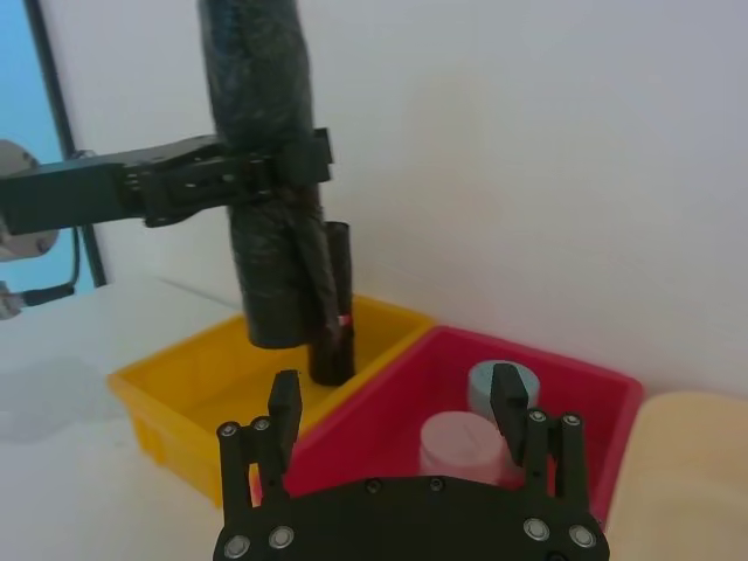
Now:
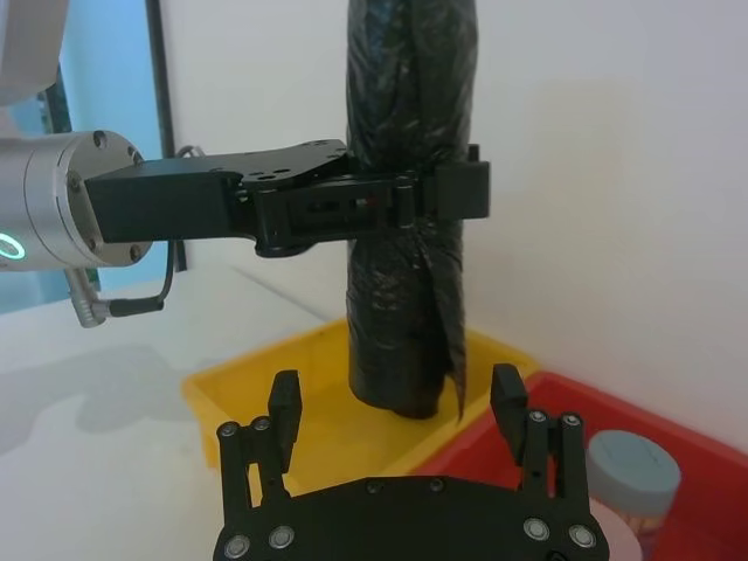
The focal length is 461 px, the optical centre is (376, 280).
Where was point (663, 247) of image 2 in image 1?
[511, 206]
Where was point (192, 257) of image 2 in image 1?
[111, 272]
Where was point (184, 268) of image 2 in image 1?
[104, 282]
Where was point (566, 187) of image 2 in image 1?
[433, 165]
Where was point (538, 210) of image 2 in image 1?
[414, 188]
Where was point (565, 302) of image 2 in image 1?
[446, 263]
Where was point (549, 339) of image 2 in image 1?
[439, 297]
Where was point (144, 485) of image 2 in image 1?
[83, 478]
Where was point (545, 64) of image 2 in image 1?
[402, 63]
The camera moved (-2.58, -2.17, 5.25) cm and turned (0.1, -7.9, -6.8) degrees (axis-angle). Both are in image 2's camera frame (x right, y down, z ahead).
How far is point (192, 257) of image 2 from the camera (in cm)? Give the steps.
Same point in image 1: (111, 272)
Lens distortion: small
Corrected for the turn = (111, 272) rotated by (-0.1, 7.9, 6.8) degrees = (192, 248)
Parallax in y = 248 − 257 = -9 px, too small to triangulate
Depth ≈ 87.2 cm
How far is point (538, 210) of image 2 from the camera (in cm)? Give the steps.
Same point in image 1: (414, 188)
Lens distortion: small
Corrected for the turn = (414, 188) rotated by (-0.1, 7.9, 6.8) degrees = (490, 196)
Parallax in x = 490 − 538 = -48 px
Pixels from centre = 490 − 376 = 114 px
Depth = (focal length × move right − pixels from centre × move ahead) ÷ parallax = (461 × (-2.58) − 114 × 5.25) ÷ (-48) = (-1189.38 − 598.5) ÷ (-48) = -1787.88 ÷ (-48) = 37.2 cm
